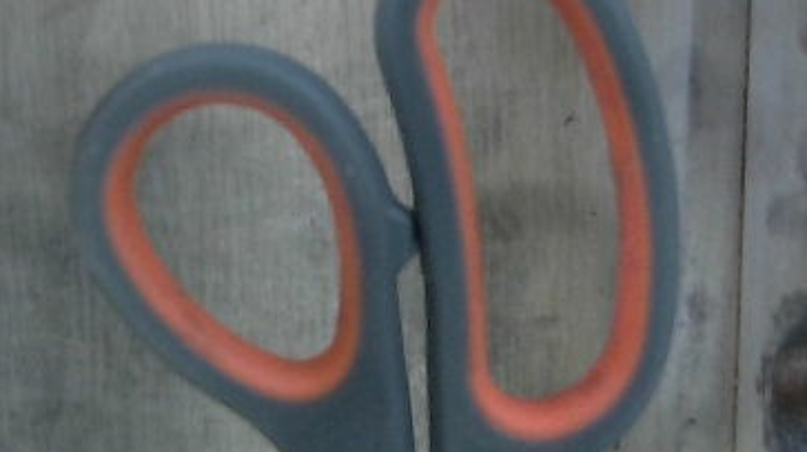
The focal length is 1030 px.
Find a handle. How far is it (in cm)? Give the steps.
Position in the image: (508, 450)
Edges: (428, 302), (674, 275)
Size in the image = sqrt((674 - 428)^2 + (302 - 275)^2) = 247 px
Actual size: about 3.5 cm
Distance = focal length * actual size / size in the image = 1030 * 3.5 / 247 = 14.6 cm
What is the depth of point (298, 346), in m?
0.213
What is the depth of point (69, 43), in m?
0.202
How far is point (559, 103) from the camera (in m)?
0.207
